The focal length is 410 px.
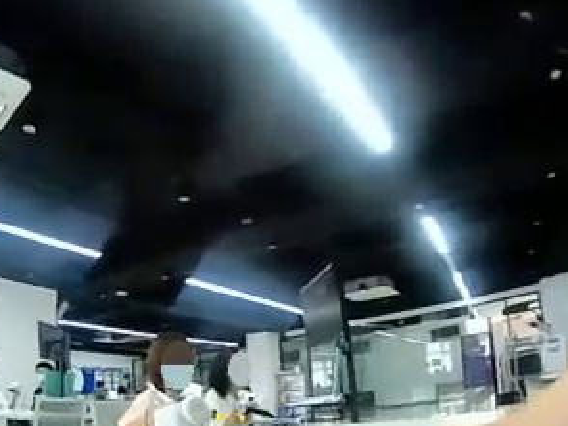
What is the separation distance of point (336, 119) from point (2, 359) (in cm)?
509.3

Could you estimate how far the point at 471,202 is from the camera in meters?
4.05

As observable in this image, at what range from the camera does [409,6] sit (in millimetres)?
1969

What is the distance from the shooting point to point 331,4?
1.96 meters

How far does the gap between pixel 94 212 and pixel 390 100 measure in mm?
2710

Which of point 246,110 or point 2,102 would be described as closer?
point 2,102

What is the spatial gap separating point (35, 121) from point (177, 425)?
2608mm

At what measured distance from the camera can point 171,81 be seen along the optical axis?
7.573 feet

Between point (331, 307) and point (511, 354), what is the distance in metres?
4.92

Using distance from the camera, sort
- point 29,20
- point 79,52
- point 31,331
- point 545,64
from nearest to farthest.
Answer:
point 29,20 < point 79,52 < point 545,64 < point 31,331

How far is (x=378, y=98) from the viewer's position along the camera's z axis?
2658 millimetres

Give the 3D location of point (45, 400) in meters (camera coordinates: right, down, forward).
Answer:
(-1.664, 1.262, 2.242)

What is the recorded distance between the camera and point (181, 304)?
5.80m

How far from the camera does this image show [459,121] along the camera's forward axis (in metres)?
2.89

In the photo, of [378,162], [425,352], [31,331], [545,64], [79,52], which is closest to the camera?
[79,52]

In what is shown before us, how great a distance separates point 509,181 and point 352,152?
1.83 metres

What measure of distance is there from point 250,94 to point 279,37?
0.49m

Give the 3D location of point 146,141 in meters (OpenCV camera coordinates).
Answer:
(-0.962, -0.535, 2.751)

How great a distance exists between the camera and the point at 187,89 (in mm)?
2384

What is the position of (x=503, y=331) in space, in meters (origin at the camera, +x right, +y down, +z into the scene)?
(3.506, 1.693, 5.504)

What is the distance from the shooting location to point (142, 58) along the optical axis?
2104 millimetres

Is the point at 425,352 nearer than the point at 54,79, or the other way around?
the point at 54,79

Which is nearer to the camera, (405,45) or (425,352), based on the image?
(405,45)
